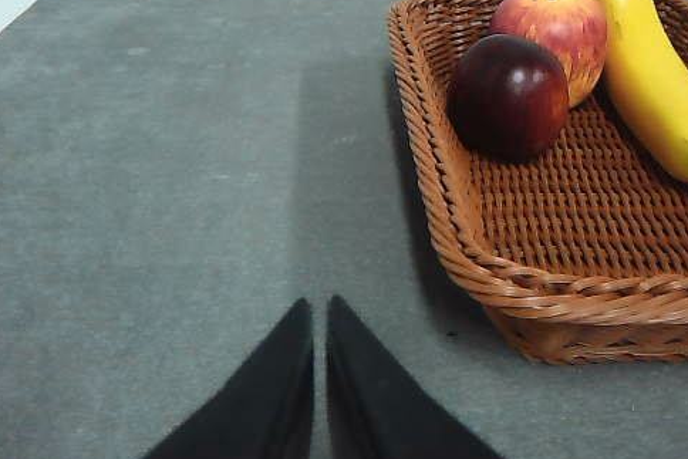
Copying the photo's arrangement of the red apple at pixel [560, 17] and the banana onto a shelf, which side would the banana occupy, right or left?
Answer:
right
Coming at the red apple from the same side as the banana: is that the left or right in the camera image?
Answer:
right
